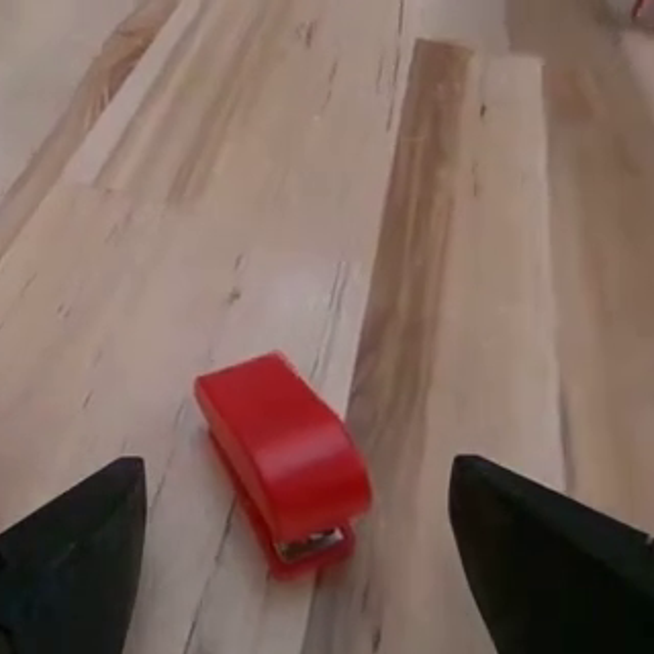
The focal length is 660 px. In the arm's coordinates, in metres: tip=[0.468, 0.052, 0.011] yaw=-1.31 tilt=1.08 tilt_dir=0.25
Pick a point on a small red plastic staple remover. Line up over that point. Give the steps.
Small red plastic staple remover: pixel (285, 446)
Spot straight below the gripper: (304, 482)
Gap right in the picture ≈ -0.004 m
Gap up in the picture ≈ 0.002 m
Picture right, in the arm's axes = (cos(yaw), sin(yaw)) = (cos(-1.31), sin(-1.31)) = (0.258, -0.966)
Picture up, in the arm's axes = (-sin(yaw), cos(yaw)) = (0.966, 0.258)
Move = gap right * picture right + gap up * picture up = -0.004 * (0.258, -0.966) + 0.002 * (0.966, 0.258) = (0.001, 0.004) m
Target = tip + move = (0.468, 0.052) + (0.001, 0.004) = (0.469, 0.056) m
Distance to move = sqrt(0.001^2 + 0.004^2) = 0.004 m
Lined up before moving (within 0.02 m)? 0.004 < 0.02, so yes
